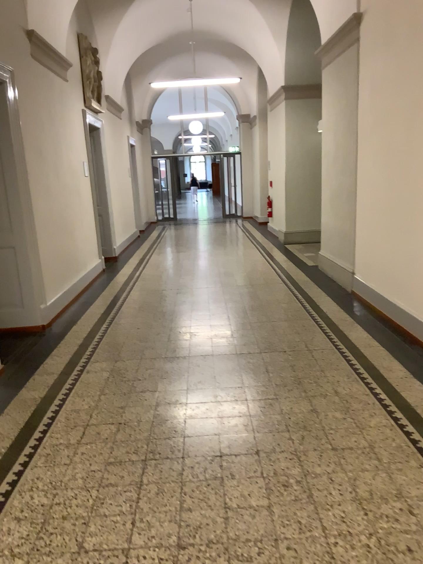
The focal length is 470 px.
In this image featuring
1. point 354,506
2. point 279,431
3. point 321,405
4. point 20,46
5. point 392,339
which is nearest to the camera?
point 354,506

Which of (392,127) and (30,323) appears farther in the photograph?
(30,323)

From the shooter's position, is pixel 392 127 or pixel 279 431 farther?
pixel 392 127

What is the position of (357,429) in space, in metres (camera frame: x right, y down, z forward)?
(0.82, 0.85, 2.67)

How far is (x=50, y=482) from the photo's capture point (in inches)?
91.7

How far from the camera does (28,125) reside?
4.73 meters

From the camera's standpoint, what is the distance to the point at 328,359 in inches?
145

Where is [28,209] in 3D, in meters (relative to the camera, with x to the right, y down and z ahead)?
(-1.76, -0.68, 4.50)

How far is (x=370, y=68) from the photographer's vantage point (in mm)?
4336

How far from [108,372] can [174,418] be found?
0.94 metres

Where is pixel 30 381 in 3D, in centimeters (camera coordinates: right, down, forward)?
(-136, 76, 352)

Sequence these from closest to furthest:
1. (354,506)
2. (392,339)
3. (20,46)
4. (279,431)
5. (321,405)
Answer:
(354,506)
(279,431)
(321,405)
(392,339)
(20,46)

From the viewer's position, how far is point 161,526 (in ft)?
6.59

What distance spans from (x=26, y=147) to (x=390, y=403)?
3939 millimetres

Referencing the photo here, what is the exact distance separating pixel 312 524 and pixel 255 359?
1.83 metres

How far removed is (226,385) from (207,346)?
0.81 m

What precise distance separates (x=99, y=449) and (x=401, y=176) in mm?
3352

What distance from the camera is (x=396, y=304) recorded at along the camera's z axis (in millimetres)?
4406

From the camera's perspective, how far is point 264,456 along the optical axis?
2469mm

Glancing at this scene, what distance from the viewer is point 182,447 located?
8.47 feet

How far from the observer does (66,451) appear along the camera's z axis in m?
2.59

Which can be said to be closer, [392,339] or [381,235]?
[392,339]

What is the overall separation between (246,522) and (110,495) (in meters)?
0.66
